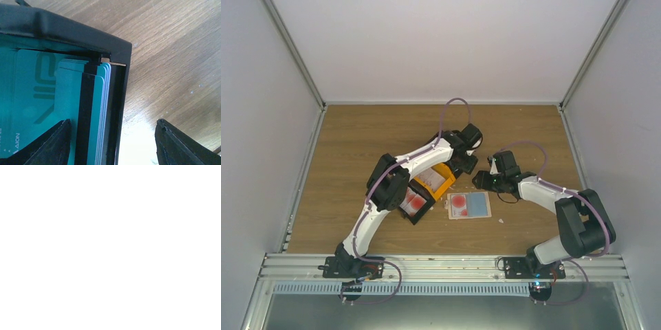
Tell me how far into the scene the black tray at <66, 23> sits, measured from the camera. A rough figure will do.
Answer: 57mm.
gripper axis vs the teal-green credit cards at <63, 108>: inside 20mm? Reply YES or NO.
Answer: NO.
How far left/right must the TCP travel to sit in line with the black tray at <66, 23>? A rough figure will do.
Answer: Left 18mm.
